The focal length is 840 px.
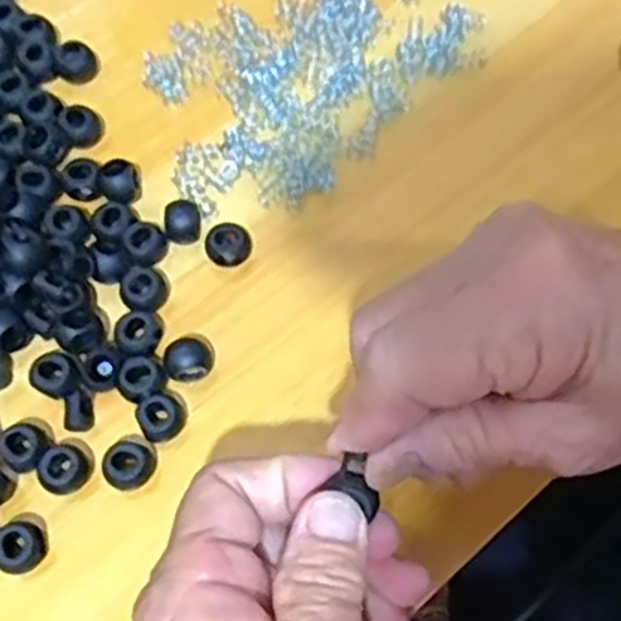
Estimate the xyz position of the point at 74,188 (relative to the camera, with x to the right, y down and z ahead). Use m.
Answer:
(-0.096, -0.049, 0.356)

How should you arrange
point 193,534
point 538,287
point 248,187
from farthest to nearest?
point 248,187, point 193,534, point 538,287

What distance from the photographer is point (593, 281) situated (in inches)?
8.03

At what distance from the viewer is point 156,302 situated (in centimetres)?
33.4

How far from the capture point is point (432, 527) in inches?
11.68

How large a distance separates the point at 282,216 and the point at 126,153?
74mm

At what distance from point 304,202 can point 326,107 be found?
4.8 cm

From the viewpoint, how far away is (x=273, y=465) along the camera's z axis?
25.8 cm

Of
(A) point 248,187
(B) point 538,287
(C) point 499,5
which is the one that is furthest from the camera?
(C) point 499,5

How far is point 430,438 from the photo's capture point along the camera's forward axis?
0.783ft

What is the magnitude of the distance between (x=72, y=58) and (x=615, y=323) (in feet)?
0.902

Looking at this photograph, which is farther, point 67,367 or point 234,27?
point 234,27

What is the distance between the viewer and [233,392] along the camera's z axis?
0.327m

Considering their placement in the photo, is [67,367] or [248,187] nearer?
[67,367]

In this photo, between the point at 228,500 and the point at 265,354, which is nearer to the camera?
the point at 228,500

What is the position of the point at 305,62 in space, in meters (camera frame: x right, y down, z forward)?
(-0.002, -0.110, 0.387)

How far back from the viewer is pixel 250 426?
31.9 cm

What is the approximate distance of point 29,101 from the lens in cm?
37.4

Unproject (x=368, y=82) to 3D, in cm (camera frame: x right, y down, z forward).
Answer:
(2.6, -10.1, 38.3)

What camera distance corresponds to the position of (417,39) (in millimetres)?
393

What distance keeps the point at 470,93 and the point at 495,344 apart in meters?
0.208

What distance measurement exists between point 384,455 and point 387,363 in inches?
1.48

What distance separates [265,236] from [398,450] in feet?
0.460
